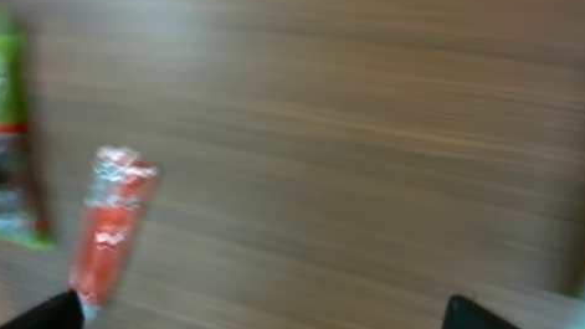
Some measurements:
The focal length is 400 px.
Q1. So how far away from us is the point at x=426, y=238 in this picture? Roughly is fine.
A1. Approx. 23cm

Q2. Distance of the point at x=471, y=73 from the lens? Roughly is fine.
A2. Approx. 20cm

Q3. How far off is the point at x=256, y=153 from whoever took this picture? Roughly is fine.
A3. Approx. 24cm

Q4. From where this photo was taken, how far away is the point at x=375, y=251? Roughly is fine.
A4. Approx. 24cm

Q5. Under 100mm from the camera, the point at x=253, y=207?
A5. No

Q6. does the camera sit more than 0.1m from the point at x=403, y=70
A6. Yes

